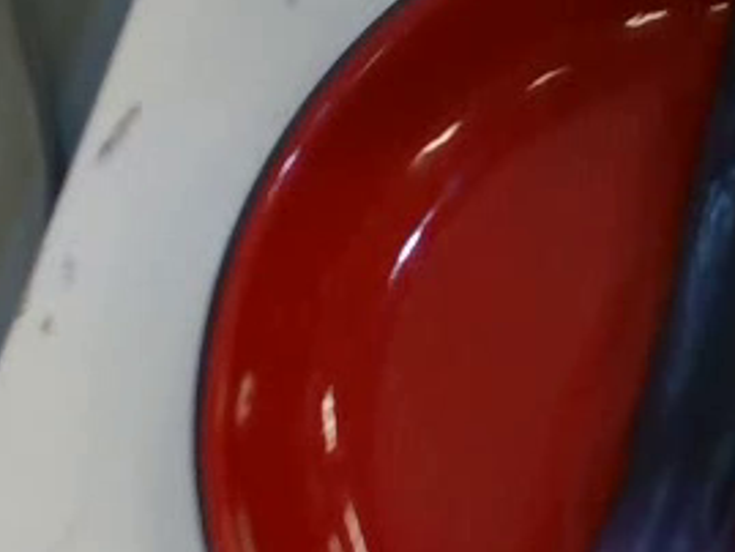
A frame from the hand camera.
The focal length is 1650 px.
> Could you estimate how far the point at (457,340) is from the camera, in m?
~0.41 meters
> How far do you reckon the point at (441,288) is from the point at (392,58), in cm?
~6 centimeters
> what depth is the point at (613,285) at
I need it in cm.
~40 centimeters
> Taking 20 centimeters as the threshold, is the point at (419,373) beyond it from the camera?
yes
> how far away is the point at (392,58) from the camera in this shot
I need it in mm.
~406 millimeters
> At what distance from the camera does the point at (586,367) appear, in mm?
~398 millimeters
